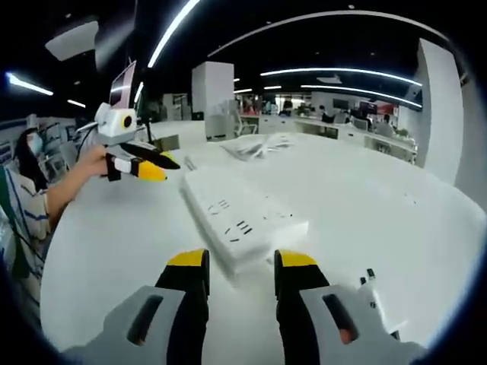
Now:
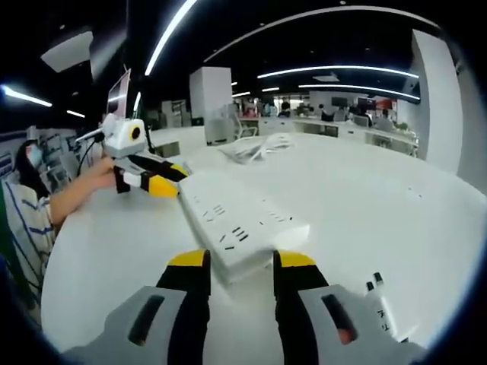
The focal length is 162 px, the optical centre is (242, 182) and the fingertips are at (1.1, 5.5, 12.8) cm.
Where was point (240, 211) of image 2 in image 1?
[244, 206]
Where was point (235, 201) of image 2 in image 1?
[238, 197]
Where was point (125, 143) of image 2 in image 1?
[117, 131]
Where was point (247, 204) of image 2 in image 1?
[247, 200]
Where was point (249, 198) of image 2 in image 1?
[252, 194]
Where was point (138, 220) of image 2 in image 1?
[139, 211]
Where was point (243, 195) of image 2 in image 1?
[243, 192]
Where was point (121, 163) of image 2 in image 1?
[113, 151]
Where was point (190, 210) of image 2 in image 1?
[194, 203]
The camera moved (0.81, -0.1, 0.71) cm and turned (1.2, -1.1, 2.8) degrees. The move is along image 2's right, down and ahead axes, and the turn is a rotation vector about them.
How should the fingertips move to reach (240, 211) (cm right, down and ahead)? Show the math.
Same point in image 1: (244, 206)
Lens distortion: small
Corrected for the turn = (244, 206) rotated by (-1.2, 1.1, -2.8) degrees = (248, 209)
Disparity in x = 248 - 240 = 8 px, too small to triangulate
Depth by eye ~ 16.8 cm
Right of the camera = (x - centre x) * depth / focal length = (240 - 242) * 16.8 / 162 = -0.2 cm
Down from the camera = (y - centre y) * depth / focal length = (211 - 182) * 16.8 / 162 = 3.0 cm
From the fingertips = (right, down, depth) - fingertips = (-0.2, 3.0, 16.8) - (1.1, 5.5, 12.8) = (-1.3, -2.5, 4.0) cm
Is that point where the fingertips would close? no
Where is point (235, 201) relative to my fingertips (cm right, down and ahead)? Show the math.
Same point in image 1: (238, 197)
Lens distortion: small
Corrected for the turn = (238, 197) rotated by (-1.2, 1.1, -2.8) degrees = (242, 201)
Disparity in x = 242 - 235 = 7 px, too small to triangulate
Depth by eye ~ 18.8 cm
Right of the camera = (x - centre x) * depth / focal length = (235 - 242) * 18.8 / 162 = -0.8 cm
Down from the camera = (y - centre y) * depth / focal length = (201 - 182) * 18.8 / 162 = 2.2 cm
From the fingertips = (right, down, depth) - fingertips = (-0.8, 2.2, 18.8) - (1.1, 5.5, 12.8) = (-1.9, -3.3, 6.0) cm
Is that point where the fingertips would close? no
